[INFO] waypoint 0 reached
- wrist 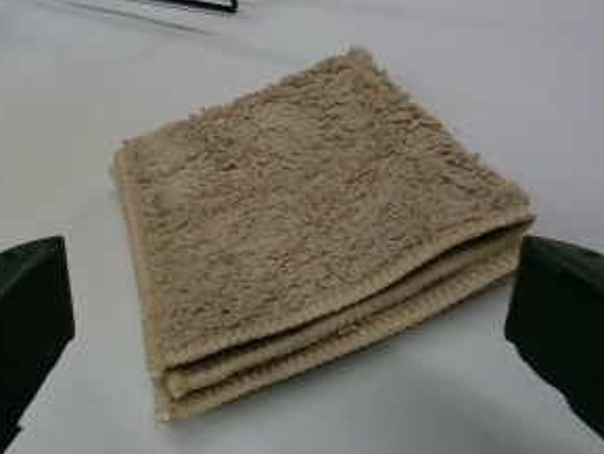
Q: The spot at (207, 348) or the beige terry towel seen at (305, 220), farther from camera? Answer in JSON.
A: {"answer": "beige terry towel seen at (305, 220)"}
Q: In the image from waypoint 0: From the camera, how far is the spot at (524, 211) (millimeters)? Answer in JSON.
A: {"answer_mm": 145}
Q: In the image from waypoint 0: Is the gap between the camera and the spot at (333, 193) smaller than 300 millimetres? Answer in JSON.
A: {"answer": true}
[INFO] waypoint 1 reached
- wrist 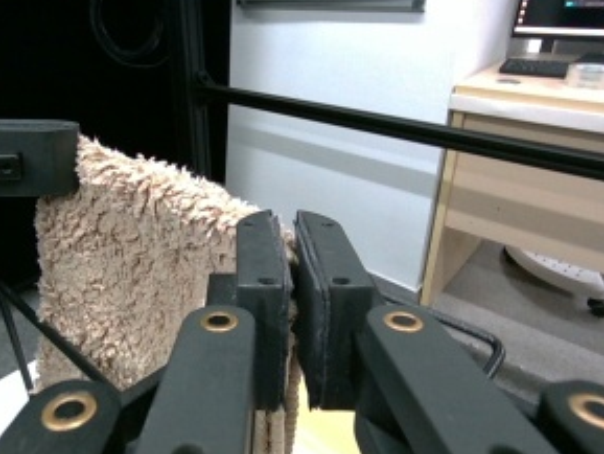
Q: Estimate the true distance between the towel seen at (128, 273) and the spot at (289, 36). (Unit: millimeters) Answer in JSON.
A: {"answer_mm": 1394}
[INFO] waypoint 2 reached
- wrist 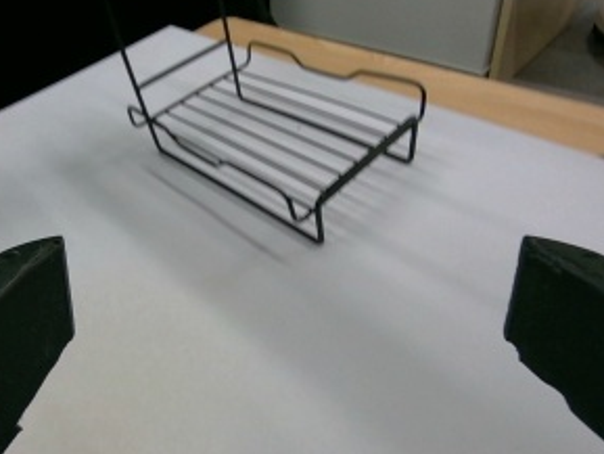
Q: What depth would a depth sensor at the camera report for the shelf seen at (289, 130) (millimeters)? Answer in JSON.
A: {"answer_mm": 412}
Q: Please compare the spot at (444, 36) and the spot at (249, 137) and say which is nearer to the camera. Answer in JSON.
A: {"answer": "spot at (249, 137)"}
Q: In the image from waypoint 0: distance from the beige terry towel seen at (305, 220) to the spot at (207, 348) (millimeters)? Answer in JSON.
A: {"answer_mm": 55}
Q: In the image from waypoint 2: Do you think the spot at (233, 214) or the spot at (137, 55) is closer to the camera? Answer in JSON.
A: {"answer": "spot at (233, 214)"}
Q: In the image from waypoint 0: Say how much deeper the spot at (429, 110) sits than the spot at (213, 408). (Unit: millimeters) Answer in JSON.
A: {"answer_mm": 72}
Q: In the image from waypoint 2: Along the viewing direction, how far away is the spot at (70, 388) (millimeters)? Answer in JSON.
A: {"answer_mm": 248}
